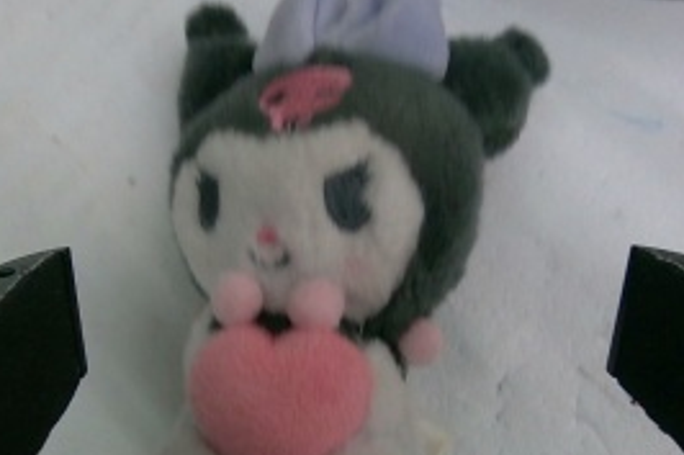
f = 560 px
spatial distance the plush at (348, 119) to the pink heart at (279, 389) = 46 millimeters.
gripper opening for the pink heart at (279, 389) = 26 millimeters.
